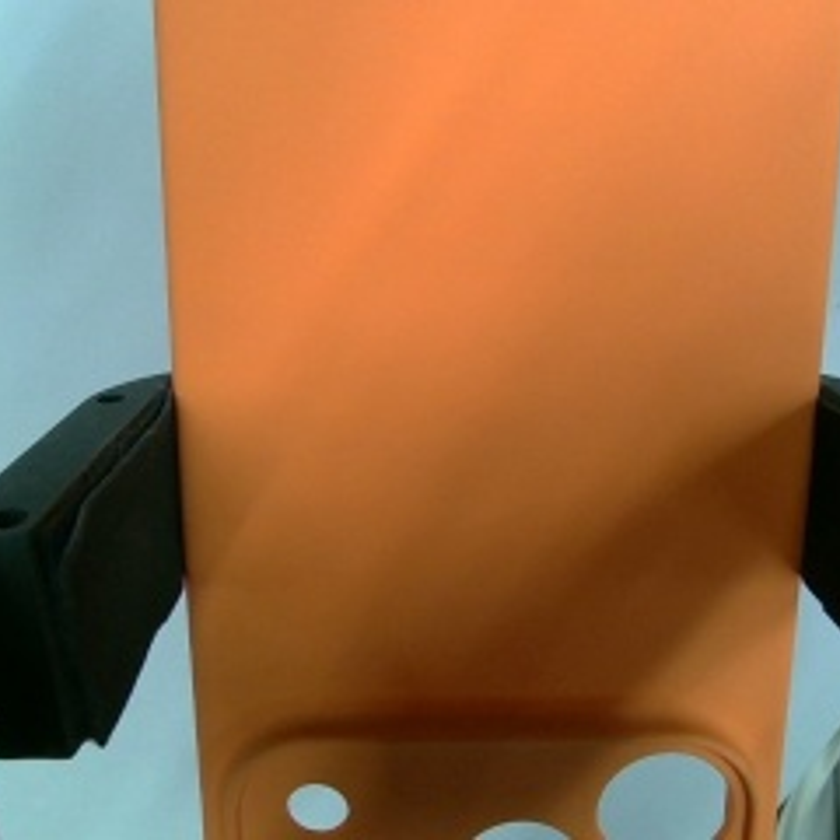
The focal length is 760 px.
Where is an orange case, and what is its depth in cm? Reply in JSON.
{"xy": [498, 187], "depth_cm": 7.8}
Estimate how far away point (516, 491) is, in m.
0.08
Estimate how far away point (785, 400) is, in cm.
8.3
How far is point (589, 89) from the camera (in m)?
0.08
